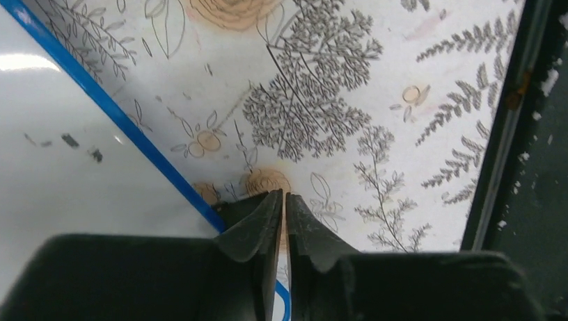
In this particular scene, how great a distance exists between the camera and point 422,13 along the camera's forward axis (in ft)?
0.379

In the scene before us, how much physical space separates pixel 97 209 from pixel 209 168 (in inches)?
2.26

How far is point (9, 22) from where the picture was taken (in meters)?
0.109

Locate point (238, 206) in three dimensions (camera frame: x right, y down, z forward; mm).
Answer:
(-27, 27, 175)

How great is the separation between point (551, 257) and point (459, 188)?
0.295 ft

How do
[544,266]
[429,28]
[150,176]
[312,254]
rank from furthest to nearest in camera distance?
[544,266] → [150,176] → [429,28] → [312,254]

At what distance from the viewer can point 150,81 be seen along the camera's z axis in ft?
0.465

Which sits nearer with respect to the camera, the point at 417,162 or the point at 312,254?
the point at 312,254

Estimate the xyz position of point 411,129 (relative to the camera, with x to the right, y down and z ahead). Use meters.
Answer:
(0.062, -0.015, 0.145)

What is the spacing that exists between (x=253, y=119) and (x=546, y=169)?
151mm

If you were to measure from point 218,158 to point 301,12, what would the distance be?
85 mm

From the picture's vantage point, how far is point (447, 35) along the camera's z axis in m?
0.119

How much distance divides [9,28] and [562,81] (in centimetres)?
21.9

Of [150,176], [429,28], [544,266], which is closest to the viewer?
[429,28]

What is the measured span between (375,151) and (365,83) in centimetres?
3.7

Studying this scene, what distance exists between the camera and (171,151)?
16.5 cm

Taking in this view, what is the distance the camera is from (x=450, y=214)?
0.175 m

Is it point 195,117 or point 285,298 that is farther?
point 285,298

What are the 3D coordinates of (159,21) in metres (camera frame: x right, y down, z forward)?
(-0.052, -0.058, 0.126)

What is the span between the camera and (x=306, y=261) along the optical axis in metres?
0.068

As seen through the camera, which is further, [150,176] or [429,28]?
[150,176]

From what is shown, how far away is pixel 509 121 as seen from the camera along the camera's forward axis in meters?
0.138

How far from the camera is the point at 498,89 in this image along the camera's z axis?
0.130m
